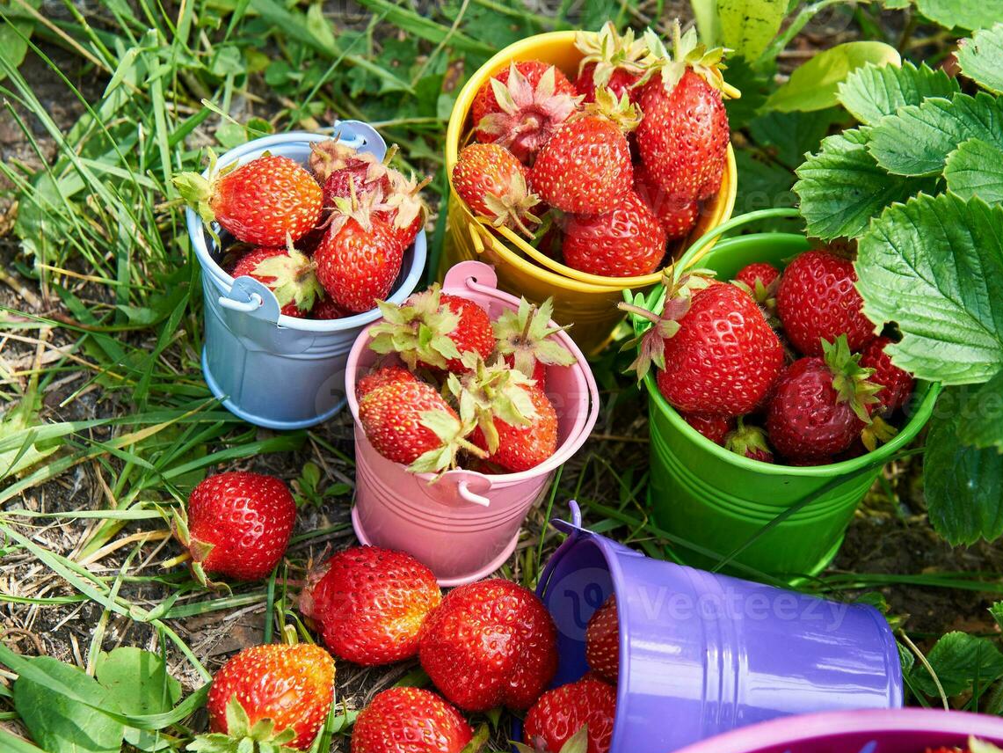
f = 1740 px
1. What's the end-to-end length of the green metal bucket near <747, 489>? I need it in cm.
I'd say 9.0 centimeters.
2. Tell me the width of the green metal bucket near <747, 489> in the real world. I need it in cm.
It's about 6.3 centimeters across.
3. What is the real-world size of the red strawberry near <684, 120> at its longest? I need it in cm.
It measures roughly 4.3 centimeters.
